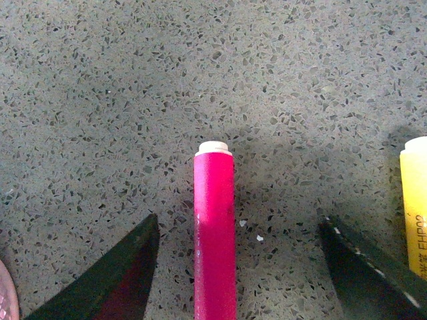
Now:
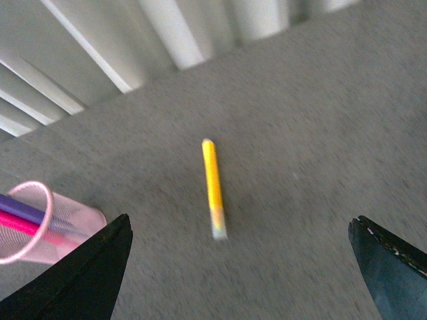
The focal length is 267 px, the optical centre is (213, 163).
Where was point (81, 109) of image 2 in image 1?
out of view
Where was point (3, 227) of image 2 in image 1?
out of view
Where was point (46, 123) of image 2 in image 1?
out of view
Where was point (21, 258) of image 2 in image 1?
out of view
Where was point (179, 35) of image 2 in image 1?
out of view
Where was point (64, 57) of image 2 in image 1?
out of view
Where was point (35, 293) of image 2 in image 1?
on the gripper
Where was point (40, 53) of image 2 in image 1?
out of view
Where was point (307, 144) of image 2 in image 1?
out of view
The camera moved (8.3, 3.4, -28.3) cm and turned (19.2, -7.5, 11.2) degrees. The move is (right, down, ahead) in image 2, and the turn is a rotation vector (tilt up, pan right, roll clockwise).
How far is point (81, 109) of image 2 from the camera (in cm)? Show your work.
In image 1: out of view, so can't triangulate
Estimated depth ≈ 52.7 cm
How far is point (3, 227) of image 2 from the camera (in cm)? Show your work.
In image 1: out of view, so can't triangulate
Estimated depth ≈ 28.6 cm
